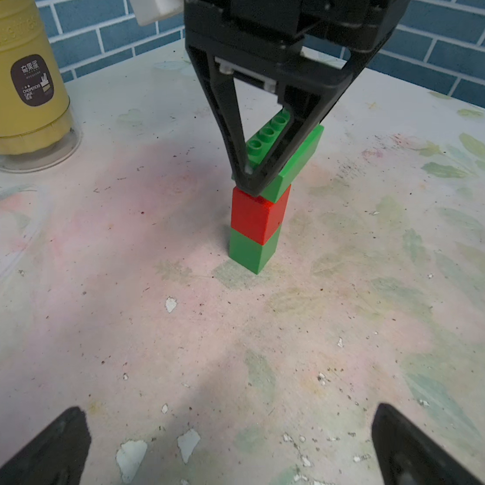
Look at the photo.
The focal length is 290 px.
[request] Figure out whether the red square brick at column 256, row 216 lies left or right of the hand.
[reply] To reach the red square brick at column 256, row 216, the hand has to go right.
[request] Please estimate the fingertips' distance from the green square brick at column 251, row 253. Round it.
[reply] Measured at the fingertips, my distance to the green square brick at column 251, row 253 is 15 cm.
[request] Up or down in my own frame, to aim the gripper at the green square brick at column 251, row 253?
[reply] To aim directly at the green square brick at column 251, row 253, the end effector must shift, in its own frame, down.
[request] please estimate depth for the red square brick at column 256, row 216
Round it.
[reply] Relative to the camera, the red square brick at column 256, row 216 sits at a depth of 21 cm.
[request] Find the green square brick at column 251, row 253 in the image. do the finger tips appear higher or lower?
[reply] The finger tips are lower in the image.
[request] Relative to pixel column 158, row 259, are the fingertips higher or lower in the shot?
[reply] In the shot, the fingertips appear lower than pixel column 158, row 259.
